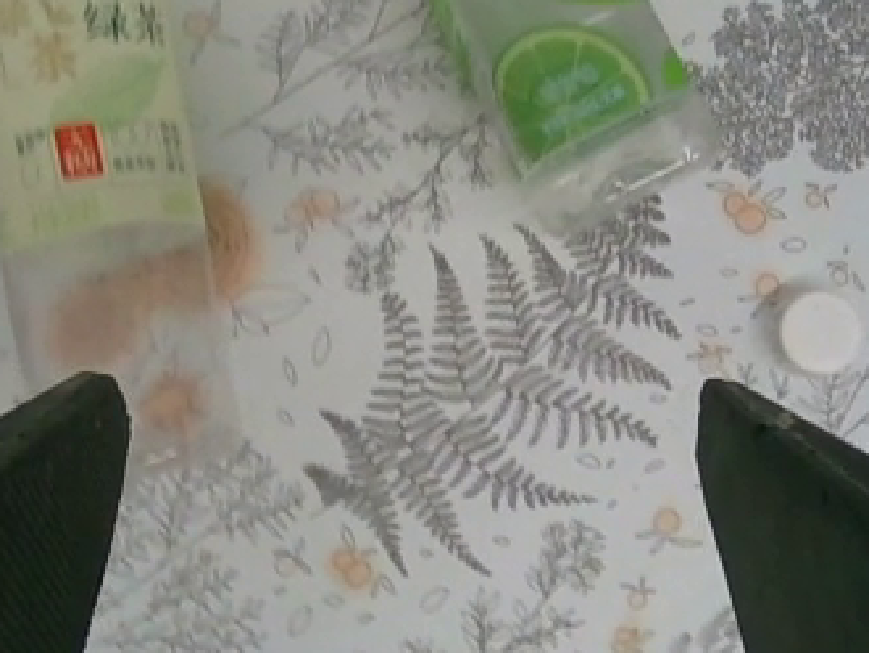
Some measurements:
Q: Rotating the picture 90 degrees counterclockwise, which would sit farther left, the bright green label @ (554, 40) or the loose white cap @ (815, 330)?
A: The bright green label.
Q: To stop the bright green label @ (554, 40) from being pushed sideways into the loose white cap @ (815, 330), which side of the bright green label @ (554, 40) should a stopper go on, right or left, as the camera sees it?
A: Right.
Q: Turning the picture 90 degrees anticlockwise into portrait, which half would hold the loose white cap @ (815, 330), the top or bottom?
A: Top.
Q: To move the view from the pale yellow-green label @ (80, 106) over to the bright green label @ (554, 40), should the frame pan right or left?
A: Right.
